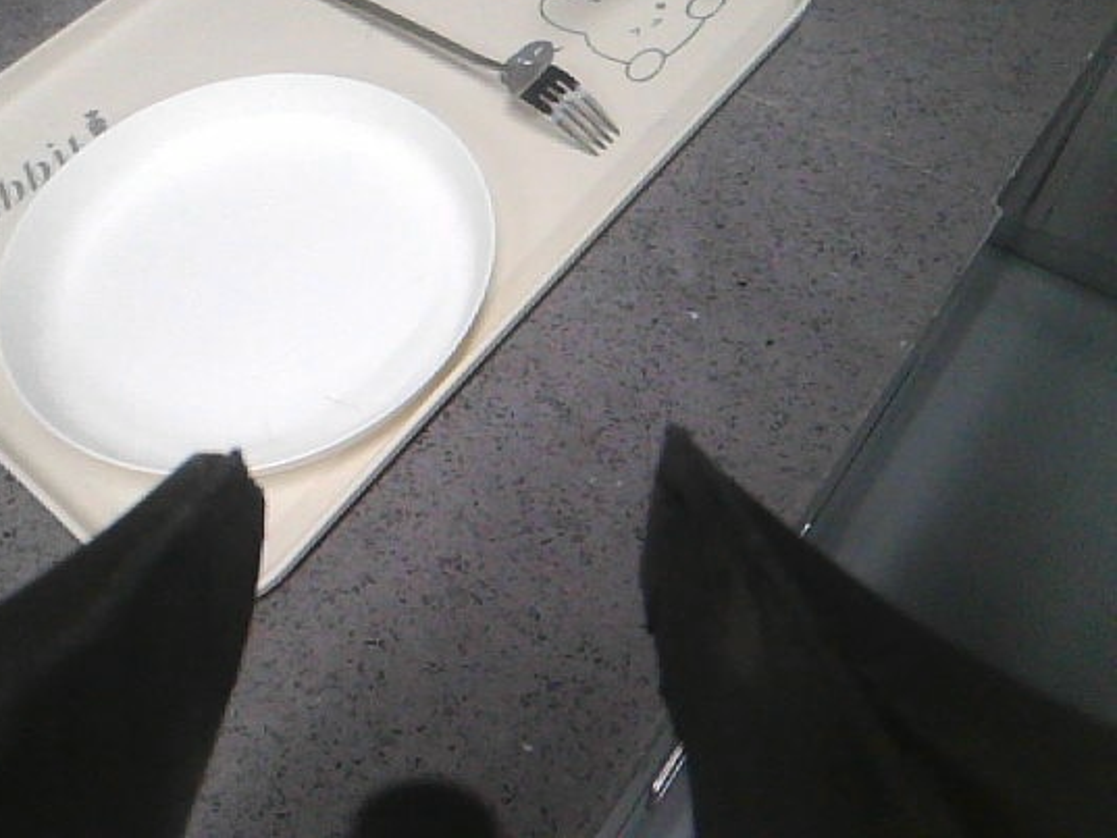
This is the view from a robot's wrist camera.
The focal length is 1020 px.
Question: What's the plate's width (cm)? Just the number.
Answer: 18.1

